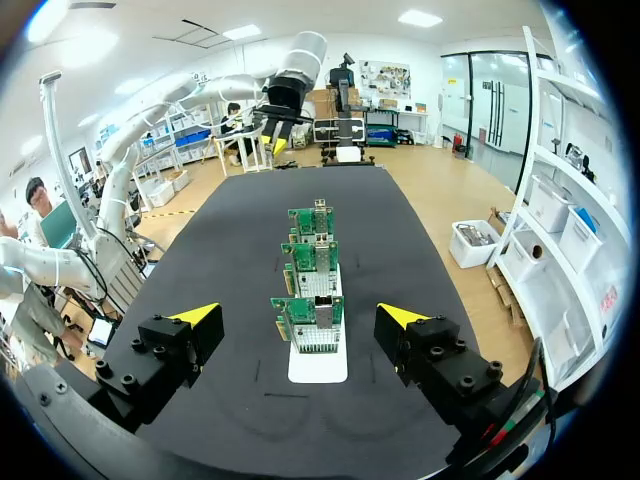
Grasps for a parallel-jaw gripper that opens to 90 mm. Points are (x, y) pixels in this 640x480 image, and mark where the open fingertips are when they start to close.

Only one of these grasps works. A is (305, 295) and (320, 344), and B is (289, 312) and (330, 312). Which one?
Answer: A

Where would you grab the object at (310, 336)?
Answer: [[269, 306], [351, 320]]

